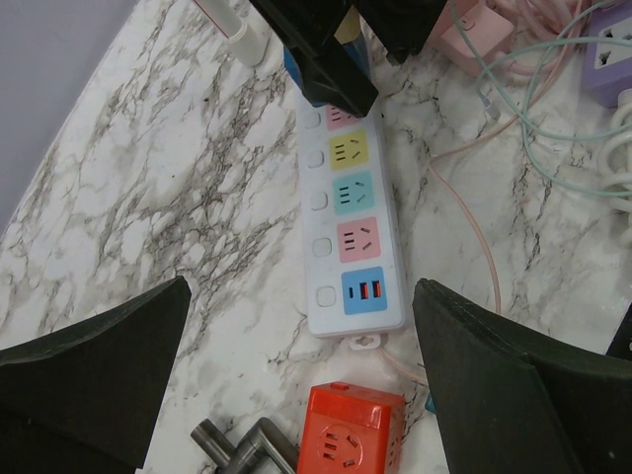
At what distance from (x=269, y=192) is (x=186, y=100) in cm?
19.2

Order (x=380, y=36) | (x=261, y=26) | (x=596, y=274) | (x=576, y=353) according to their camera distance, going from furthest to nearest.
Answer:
1. (x=261, y=26)
2. (x=596, y=274)
3. (x=380, y=36)
4. (x=576, y=353)

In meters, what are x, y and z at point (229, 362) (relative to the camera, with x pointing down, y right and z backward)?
(0.116, -0.085, -0.370)

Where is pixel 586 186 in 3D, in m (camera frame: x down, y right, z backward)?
(-0.042, 0.203, -0.291)

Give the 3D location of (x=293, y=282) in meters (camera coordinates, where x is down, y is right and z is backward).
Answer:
(0.039, -0.023, -0.365)

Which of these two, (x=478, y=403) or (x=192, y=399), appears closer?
(x=478, y=403)

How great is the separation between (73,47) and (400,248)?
0.57 m

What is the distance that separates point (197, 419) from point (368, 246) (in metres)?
0.23

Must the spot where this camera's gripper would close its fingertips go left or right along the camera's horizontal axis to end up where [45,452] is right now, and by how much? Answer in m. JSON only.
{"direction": "left", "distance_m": 0.045}

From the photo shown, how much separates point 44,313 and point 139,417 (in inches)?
19.19

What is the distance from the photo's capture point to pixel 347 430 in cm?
25.6

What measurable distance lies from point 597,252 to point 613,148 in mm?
73

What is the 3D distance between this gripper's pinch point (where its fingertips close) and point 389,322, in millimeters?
154

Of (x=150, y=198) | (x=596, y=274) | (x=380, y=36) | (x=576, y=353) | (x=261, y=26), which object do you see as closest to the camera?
(x=576, y=353)

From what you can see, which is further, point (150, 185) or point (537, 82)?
point (150, 185)

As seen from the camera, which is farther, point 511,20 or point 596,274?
point 511,20

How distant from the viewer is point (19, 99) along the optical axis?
0.54 meters

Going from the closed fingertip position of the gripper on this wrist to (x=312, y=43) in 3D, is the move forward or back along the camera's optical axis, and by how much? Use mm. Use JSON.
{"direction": "forward", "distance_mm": 62}

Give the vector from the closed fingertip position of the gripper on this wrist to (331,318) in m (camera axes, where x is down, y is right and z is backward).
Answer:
(0.041, 0.016, -0.154)

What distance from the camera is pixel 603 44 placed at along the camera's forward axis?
0.923 ft

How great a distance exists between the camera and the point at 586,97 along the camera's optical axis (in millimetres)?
306

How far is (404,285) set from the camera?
11.79 inches

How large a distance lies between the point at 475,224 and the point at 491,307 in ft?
0.22

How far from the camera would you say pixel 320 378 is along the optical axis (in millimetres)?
333

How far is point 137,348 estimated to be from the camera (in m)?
0.11

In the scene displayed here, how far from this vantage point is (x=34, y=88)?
0.55m

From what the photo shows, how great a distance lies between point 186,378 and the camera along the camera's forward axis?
0.38 meters
